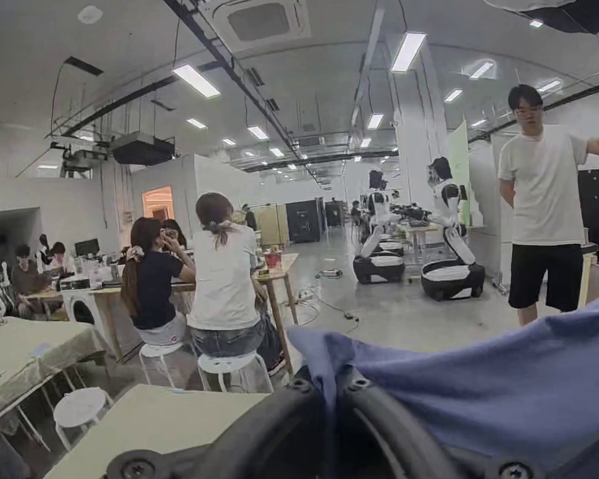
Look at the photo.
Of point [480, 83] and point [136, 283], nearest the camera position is point [136, 283].
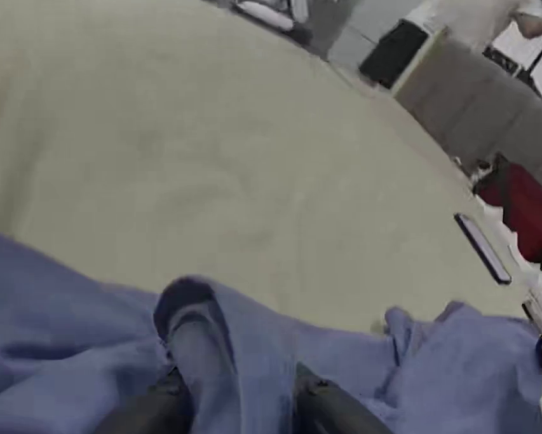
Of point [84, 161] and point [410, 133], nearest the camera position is point [84, 161].
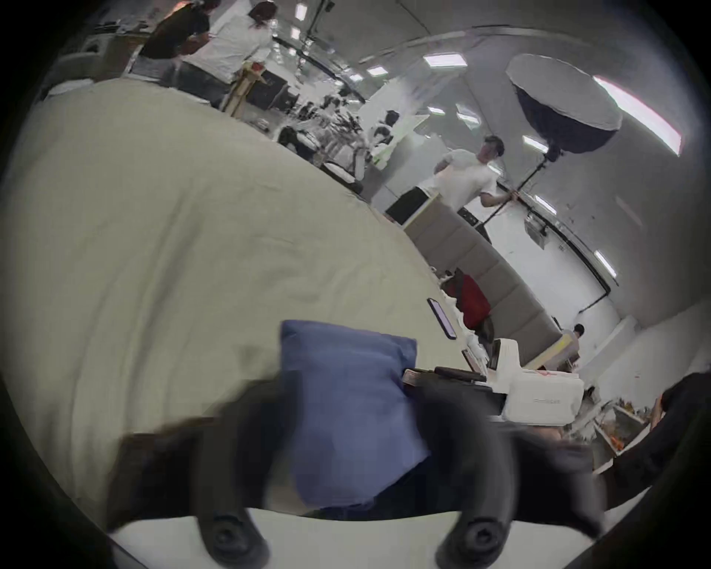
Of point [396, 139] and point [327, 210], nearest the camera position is point [327, 210].
